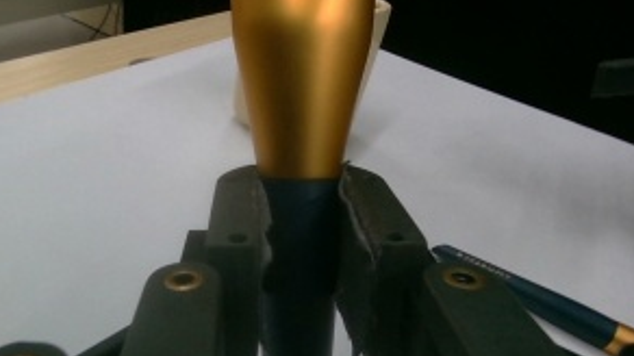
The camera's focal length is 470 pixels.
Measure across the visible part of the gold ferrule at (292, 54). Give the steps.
Real span ≈ 2.3 cm
Opposite edges: (237, 54), (365, 54)
Span in the image = 365 - 237 = 128 px
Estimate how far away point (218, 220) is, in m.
0.072
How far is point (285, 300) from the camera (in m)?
0.084
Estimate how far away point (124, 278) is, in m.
0.234
